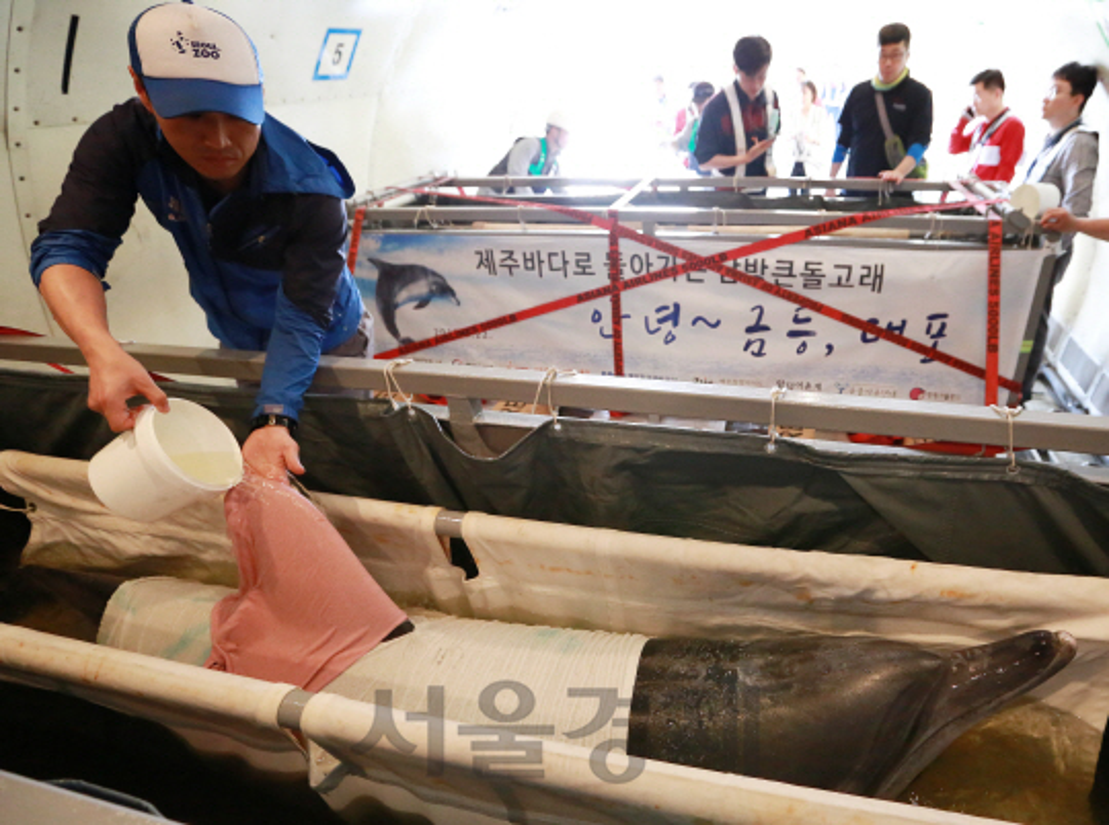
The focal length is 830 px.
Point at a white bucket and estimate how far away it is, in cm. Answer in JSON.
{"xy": [167, 462], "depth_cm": 131.9}
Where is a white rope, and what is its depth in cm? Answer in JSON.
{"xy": [1011, 444], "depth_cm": 140.6}
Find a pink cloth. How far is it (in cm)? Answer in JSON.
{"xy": [294, 594], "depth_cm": 159.7}
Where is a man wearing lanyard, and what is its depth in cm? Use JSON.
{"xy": [1064, 175], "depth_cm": 380.7}
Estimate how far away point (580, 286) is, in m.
2.98
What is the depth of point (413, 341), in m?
3.31
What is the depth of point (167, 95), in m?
1.35
